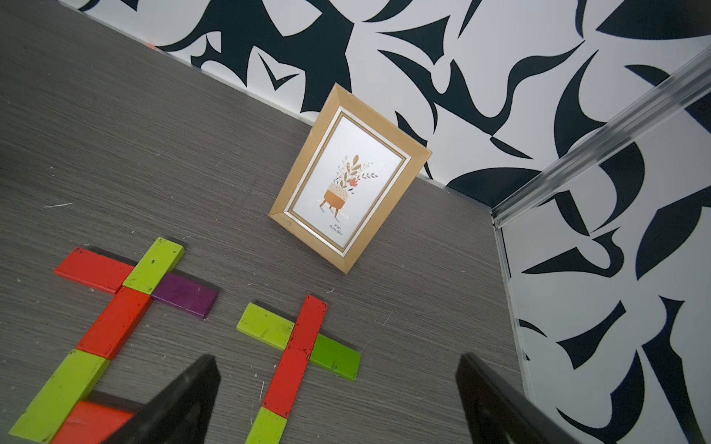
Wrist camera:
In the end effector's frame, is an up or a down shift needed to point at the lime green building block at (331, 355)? down
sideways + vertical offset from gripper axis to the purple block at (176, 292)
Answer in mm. left: 185 millimetres; down: 98 millimetres
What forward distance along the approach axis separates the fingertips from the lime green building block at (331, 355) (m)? around 0.137 metres
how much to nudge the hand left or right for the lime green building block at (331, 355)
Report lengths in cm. left: 1.4 centimetres
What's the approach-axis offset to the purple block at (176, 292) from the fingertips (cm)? around 15.1 centimetres
